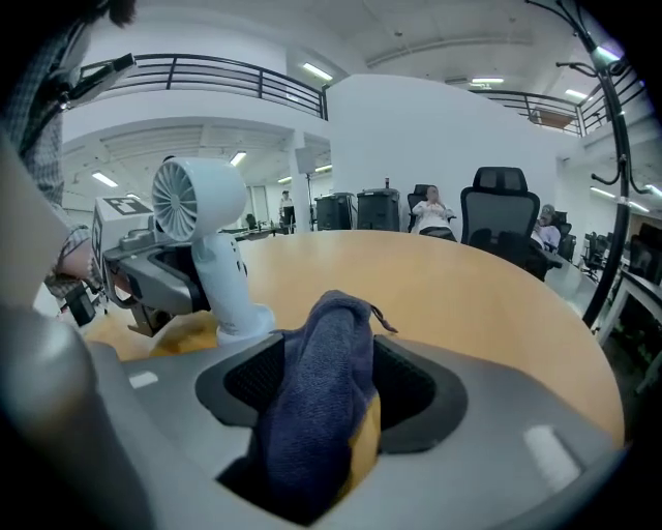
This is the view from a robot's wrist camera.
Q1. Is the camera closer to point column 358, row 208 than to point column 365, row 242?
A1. No.

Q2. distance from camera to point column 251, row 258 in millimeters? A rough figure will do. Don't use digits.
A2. Four hundred forty-four millimetres.

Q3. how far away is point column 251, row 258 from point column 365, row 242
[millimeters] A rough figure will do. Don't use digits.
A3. Three hundred sixty-nine millimetres.

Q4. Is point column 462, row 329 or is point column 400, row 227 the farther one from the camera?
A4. Point column 400, row 227.

